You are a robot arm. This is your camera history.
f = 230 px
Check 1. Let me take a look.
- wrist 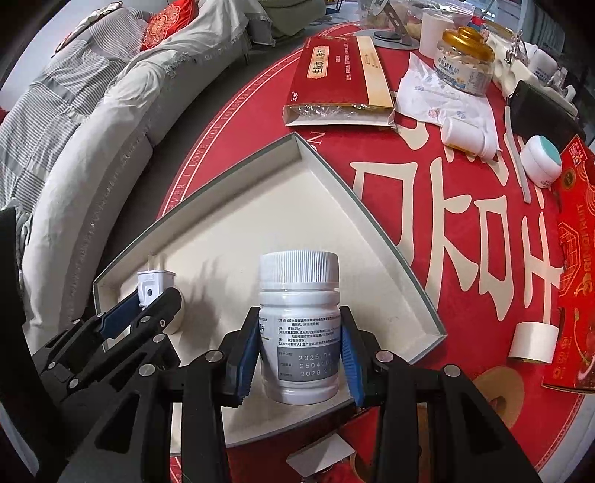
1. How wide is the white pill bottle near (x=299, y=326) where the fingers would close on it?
3.5 cm
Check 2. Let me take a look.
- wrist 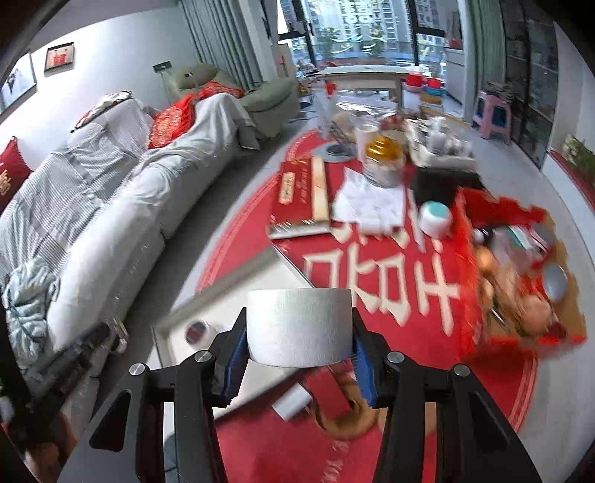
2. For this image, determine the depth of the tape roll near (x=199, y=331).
33.5 cm
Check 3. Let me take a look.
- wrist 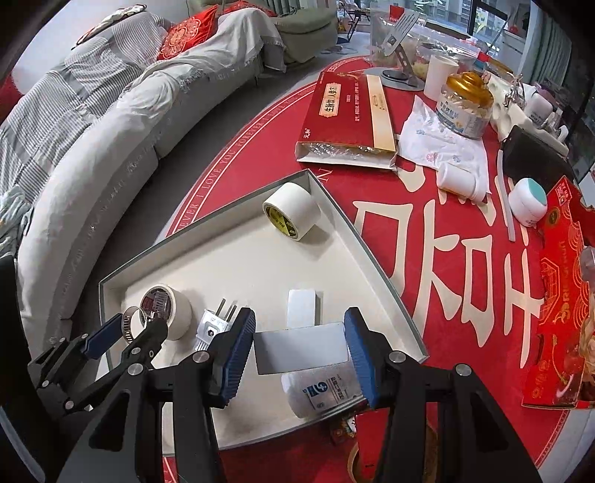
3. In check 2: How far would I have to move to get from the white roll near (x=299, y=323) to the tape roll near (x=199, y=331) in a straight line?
31.9 cm
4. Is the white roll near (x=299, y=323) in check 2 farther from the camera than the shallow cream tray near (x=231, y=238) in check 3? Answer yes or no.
no
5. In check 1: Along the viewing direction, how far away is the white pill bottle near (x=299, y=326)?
9.1 cm
